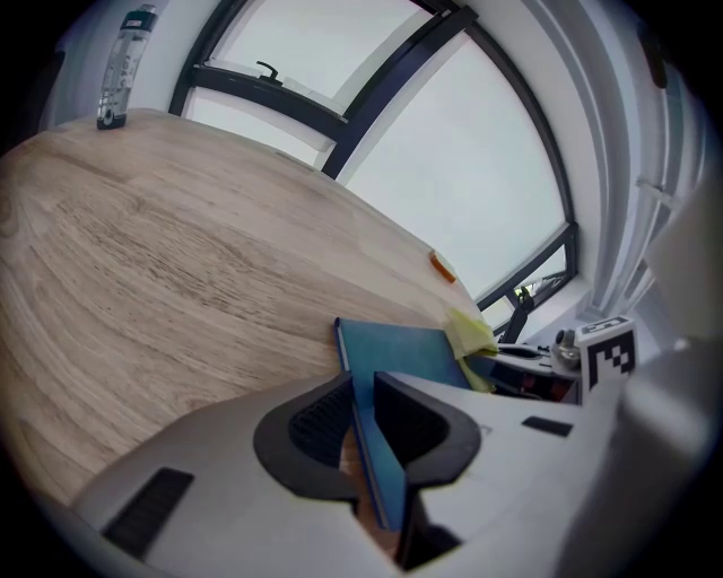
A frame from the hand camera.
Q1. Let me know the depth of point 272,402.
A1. Approximately 58 millimeters

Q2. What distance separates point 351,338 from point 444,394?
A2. Approximately 76 millimeters

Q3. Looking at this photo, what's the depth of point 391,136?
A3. Approximately 632 millimeters

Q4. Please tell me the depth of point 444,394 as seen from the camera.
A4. Approximately 65 millimeters

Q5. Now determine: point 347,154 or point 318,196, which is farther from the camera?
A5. Point 347,154

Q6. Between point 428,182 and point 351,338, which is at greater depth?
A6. Point 428,182

